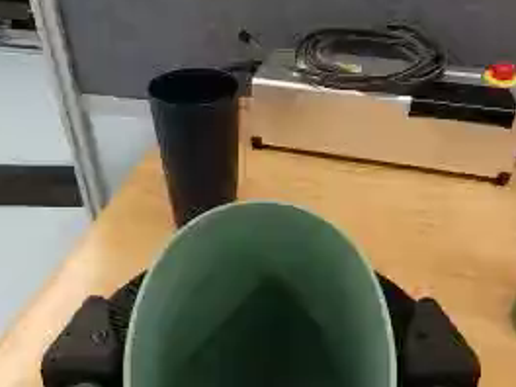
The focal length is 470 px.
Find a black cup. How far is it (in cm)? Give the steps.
Pixel: (188, 114)
Endpoints: (161, 147), (237, 147)
Size in the image = 237 − 161 = 76 px
Actual size ≈ 7.2 cm
Depth = focal length × actual size / size in the image = 470 × 7.2 / 76 = 44.5 cm
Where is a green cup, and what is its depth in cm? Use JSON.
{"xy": [260, 378], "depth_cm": 21.3}
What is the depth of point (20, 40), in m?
3.069
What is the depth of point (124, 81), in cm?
89.6
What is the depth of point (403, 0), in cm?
70.8
